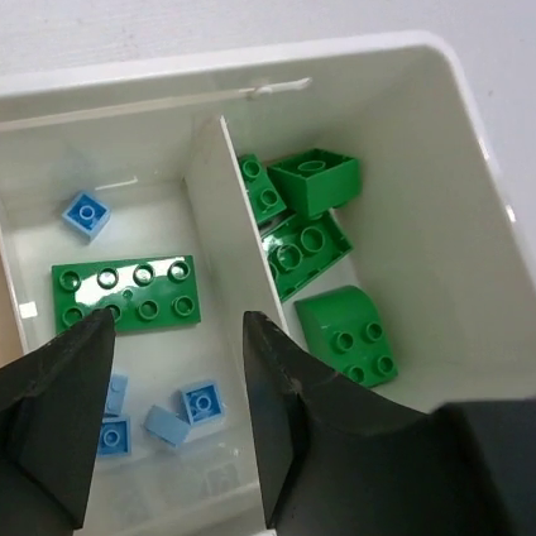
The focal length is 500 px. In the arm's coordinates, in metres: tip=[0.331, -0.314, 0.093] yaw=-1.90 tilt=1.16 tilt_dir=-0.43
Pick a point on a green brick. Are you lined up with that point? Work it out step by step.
Green brick: at (128, 293)
Going straight down, the gripper lands at: (150, 347)
Offset right in the image ≈ -0.012 m
Offset up in the image ≈ 0.021 m
Image right, in the arm's axes = (cos(yaw), sin(yaw)) = (cos(-1.90), sin(-1.90)) = (-0.323, -0.946)
Image up, in the arm's axes = (-sin(yaw), cos(yaw)) = (0.946, -0.323)
Move = offset right × image right + offset up × image up = -0.012 × (-0.323, -0.946) + 0.021 × (0.946, -0.323) = (0.024, 0.005) m
Goal = tip + move = (0.331, -0.314) + (0.024, 0.005) = (0.355, -0.309) m
Distance to move = √(0.024² + 0.005²) = 0.025 m
Lined up (within 0.02 m)? 0.025 ≥ 0.02, so no
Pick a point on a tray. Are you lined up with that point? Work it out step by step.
Tray: at (454, 172)
Going straight down, the gripper lands at: (150, 347)
Offset right in the image ≈ 0.107 m
Offset up in the image ≈ 0.061 m
Image right, in the arm's axes = (cos(yaw), sin(yaw)) = (cos(-1.90), sin(-1.90)) = (-0.323, -0.946)
Image up, in the arm's axes = (-sin(yaw), cos(yaw)) = (0.946, -0.323)
Move = offset right × image right + offset up × image up = 0.107 × (-0.323, -0.946) + 0.061 × (0.946, -0.323) = (0.023, -0.121) m
Goal = tip + move = (0.331, -0.314) + (0.023, -0.121) = (0.354, -0.435) m
Distance to move = √(0.023² + (-0.121)²) = 0.123 m
Lined up (within 0.02 m)? 0.123 ≥ 0.02, so no
